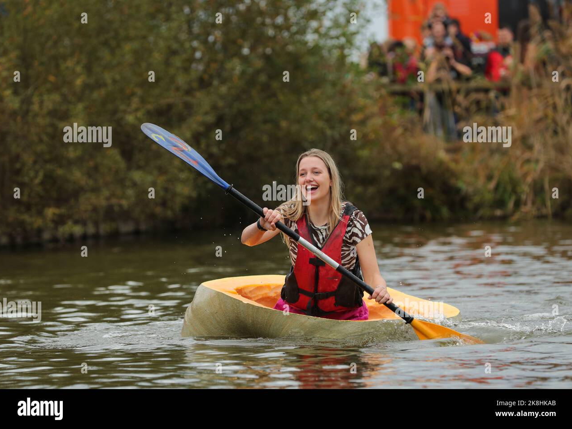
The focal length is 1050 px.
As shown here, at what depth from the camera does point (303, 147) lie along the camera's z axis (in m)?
20.3

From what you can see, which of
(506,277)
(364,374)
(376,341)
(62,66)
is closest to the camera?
(364,374)

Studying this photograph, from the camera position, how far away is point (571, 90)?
18.0 meters

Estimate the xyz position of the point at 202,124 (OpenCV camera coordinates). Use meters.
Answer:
(-1.48, -1.58, 18.47)

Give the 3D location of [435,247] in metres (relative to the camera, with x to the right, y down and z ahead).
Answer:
(2.05, 0.44, 14.34)

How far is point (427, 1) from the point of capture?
21045 millimetres

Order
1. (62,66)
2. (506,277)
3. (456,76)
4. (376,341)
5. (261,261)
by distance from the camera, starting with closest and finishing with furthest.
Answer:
1. (376,341)
2. (506,277)
3. (261,261)
4. (62,66)
5. (456,76)

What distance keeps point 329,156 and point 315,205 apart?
13.1 inches

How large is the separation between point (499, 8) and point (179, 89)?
22.6 feet

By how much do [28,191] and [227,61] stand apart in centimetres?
514

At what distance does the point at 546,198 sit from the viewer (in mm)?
18513

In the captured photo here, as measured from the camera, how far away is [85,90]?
16.5m

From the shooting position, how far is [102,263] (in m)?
13.1

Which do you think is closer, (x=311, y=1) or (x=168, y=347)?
(x=168, y=347)

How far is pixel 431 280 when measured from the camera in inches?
419

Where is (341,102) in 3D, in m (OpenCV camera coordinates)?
(1.07, -2.15, 20.22)

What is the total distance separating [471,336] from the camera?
22.6ft

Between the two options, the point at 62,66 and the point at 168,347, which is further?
the point at 62,66

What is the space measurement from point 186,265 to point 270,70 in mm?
8101

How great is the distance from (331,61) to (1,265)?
9715 millimetres

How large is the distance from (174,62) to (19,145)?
341 cm

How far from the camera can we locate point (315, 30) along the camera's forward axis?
20.1 metres

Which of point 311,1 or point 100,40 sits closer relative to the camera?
point 100,40
